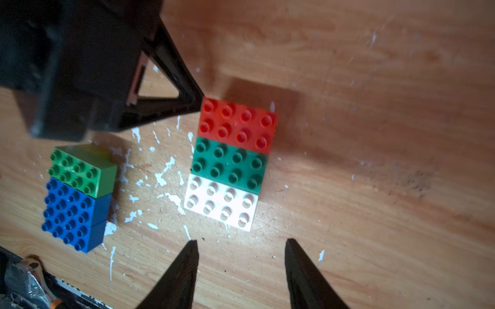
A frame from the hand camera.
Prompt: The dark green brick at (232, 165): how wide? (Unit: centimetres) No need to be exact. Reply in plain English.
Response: Something like 3 centimetres.

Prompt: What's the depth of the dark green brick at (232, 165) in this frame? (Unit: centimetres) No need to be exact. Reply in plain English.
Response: Roughly 14 centimetres from the viewpoint.

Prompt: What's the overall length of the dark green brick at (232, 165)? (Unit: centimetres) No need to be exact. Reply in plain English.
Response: I'd guess 6 centimetres.

